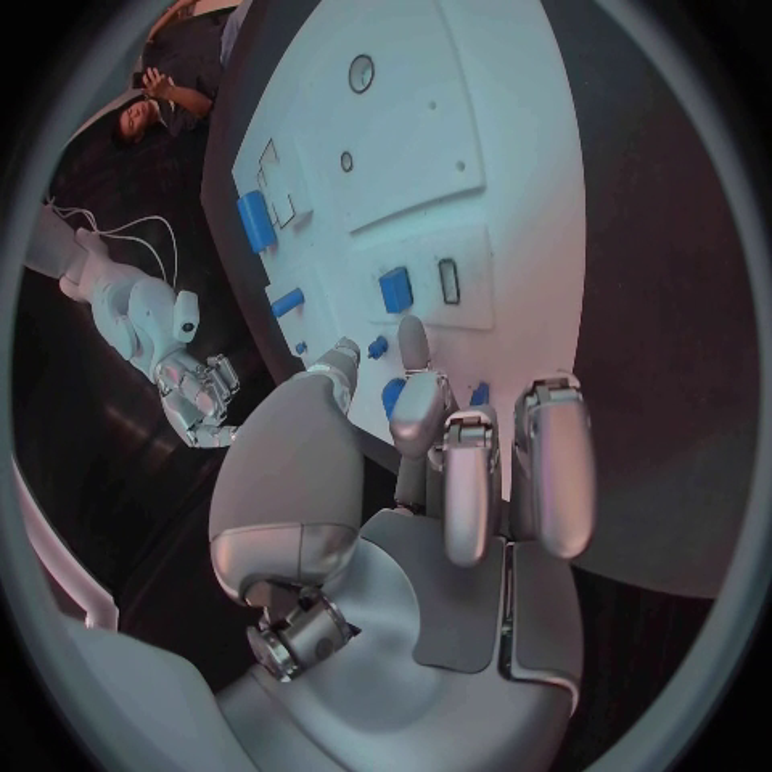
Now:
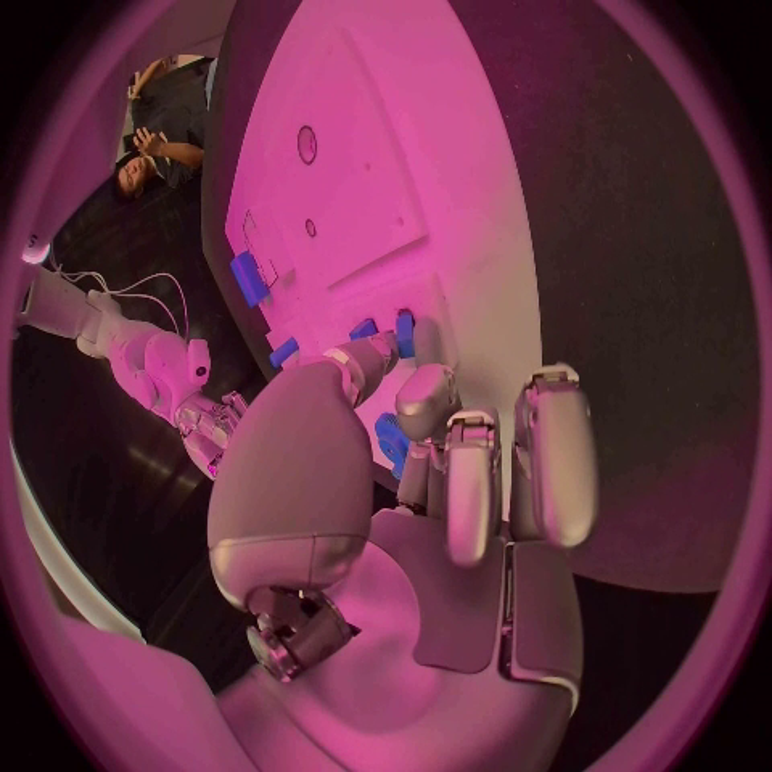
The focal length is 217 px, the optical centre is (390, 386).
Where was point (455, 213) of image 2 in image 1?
[516, 172]
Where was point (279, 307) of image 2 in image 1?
[284, 256]
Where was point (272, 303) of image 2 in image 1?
[276, 251]
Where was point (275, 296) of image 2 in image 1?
[282, 243]
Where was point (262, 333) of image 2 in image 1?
[261, 287]
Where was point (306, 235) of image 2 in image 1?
[338, 170]
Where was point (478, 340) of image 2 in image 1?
[519, 303]
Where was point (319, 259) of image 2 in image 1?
[350, 197]
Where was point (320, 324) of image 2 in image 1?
[335, 274]
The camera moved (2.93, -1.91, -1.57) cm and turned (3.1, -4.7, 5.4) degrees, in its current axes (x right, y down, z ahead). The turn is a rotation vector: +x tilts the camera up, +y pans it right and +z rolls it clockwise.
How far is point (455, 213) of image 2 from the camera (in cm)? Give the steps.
Match in image 1: (516, 172)
Lens distortion: too large to triangulate
Depth by eye ≈ 9.3 cm
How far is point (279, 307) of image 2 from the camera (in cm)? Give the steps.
Match in image 1: (284, 256)
Lens distortion: too large to triangulate
Depth by eye ≈ 26.6 cm
